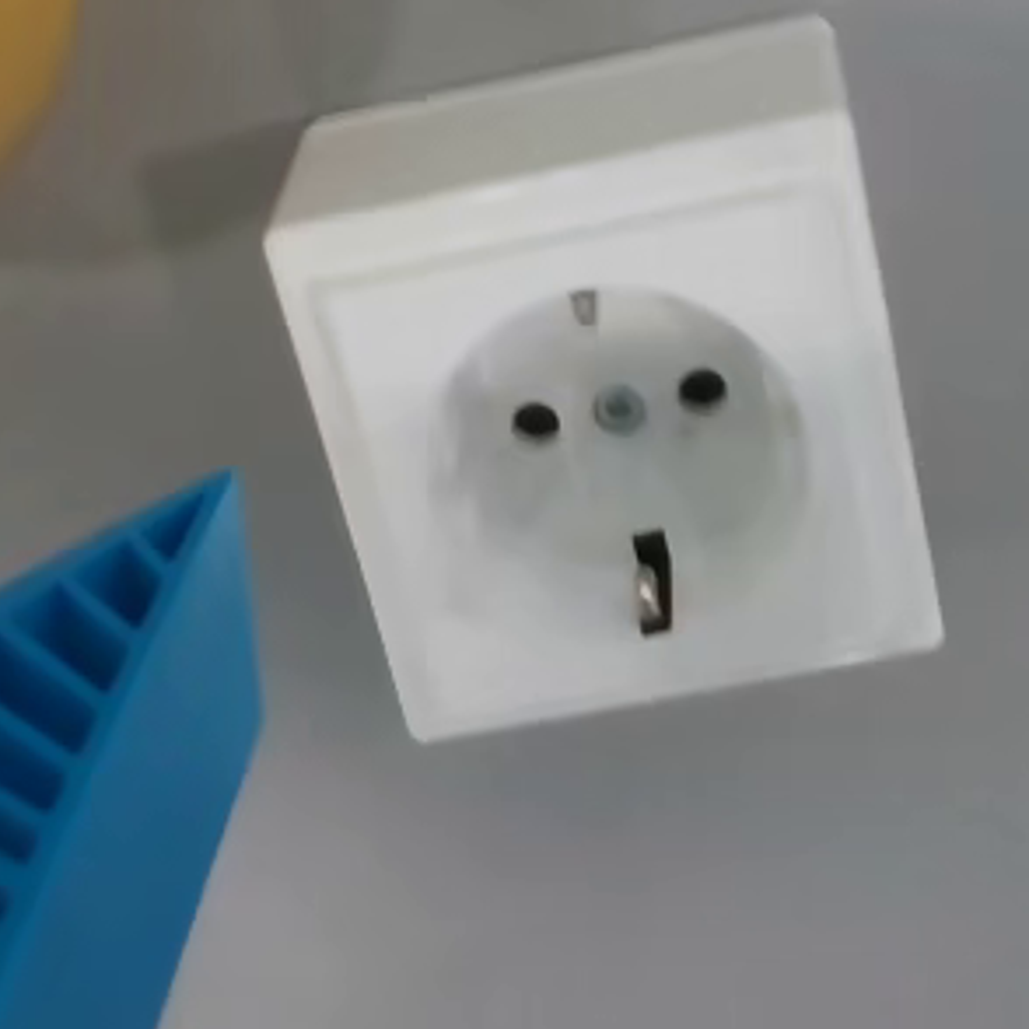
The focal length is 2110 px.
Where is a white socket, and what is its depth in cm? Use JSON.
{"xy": [586, 299], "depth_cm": 21.8}
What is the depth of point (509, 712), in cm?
23.5
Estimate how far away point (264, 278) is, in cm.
26.4
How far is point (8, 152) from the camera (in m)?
0.25
